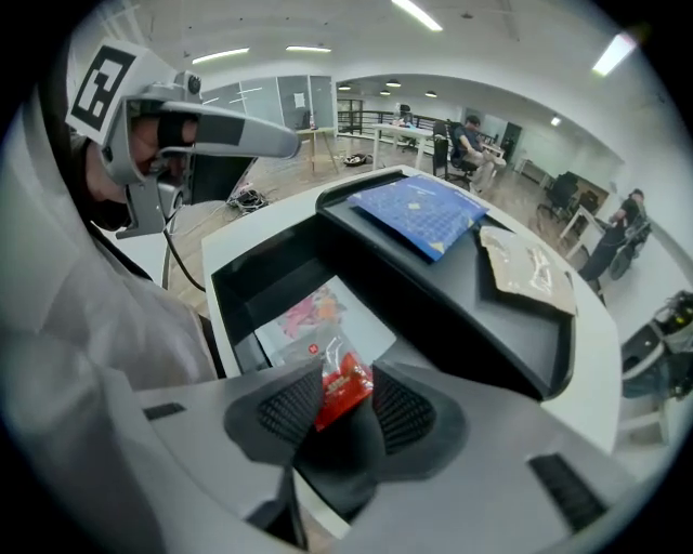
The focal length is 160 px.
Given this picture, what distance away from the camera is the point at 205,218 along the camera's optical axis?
69.91 inches

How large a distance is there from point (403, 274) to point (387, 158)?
145.17 inches

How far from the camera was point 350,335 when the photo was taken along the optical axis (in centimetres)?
13.3

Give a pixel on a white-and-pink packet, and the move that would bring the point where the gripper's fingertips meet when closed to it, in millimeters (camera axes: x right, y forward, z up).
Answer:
(308, 319), offset (-29, 35, 18)

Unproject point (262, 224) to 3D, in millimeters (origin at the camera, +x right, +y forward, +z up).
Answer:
(-150, 257, 98)

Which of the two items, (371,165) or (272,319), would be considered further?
(371,165)

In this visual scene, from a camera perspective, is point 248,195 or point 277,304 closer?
point 277,304

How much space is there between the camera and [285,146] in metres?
0.096

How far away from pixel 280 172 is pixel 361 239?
3336mm

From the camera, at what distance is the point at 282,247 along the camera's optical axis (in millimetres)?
152

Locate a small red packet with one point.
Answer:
(347, 383)

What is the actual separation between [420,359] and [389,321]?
0.136 ft

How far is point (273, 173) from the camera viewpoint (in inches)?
99.45

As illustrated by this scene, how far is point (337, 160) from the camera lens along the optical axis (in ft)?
8.906

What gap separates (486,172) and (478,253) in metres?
2.722

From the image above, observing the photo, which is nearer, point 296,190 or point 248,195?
point 248,195

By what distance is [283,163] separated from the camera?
2864 mm

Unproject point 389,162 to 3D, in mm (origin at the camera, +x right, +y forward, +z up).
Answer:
(751, 2601, 2191)

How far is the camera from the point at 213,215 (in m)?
1.774
